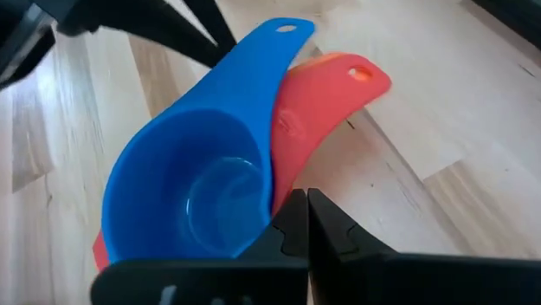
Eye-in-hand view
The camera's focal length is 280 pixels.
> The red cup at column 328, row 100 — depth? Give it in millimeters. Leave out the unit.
119
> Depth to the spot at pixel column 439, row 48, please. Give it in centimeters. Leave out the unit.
16.8
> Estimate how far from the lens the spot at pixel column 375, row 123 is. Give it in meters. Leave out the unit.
0.162
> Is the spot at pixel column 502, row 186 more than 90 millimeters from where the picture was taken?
yes
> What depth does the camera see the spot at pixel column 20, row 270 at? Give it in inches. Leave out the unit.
7.7
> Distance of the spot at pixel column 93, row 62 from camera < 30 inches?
yes
